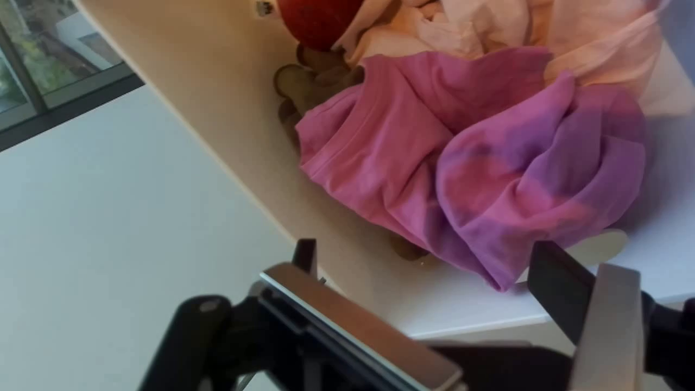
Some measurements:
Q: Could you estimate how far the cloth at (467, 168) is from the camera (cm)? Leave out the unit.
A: 24.9
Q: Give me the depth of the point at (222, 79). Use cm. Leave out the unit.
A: 33.3
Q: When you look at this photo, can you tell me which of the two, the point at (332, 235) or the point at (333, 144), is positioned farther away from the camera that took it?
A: point at (332, 235)
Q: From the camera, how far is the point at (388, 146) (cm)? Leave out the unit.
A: 28.8
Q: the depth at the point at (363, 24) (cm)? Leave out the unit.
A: 31.4
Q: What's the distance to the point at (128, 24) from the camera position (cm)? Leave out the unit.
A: 30.0
